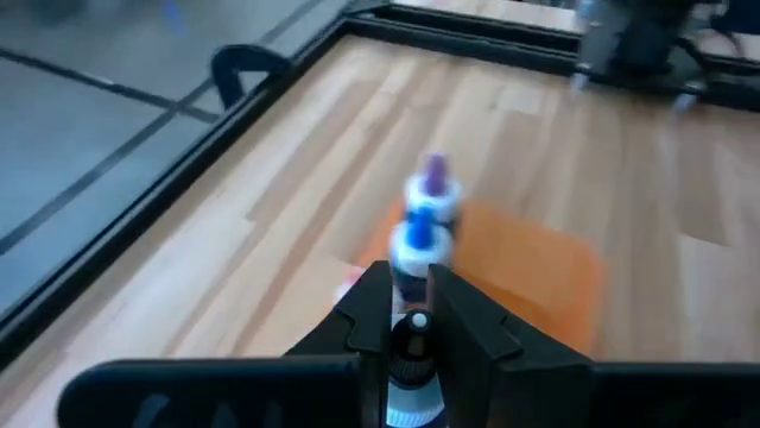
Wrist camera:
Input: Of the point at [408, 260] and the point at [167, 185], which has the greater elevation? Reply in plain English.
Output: Of the point at [408, 260] and the point at [167, 185], the point at [408, 260] is higher.
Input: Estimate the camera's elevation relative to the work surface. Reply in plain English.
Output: The camera is 25.6 cm above the work surface.
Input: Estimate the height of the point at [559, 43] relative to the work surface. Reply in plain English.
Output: The point at [559, 43] is 1.6 cm above the work surface.
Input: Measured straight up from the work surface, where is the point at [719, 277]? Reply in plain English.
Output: The point at [719, 277] is 0.0 cm above the work surface.
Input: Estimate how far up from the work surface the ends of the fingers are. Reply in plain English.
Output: To bring its tips level with the work surface, the hand must descend 15.9 cm.
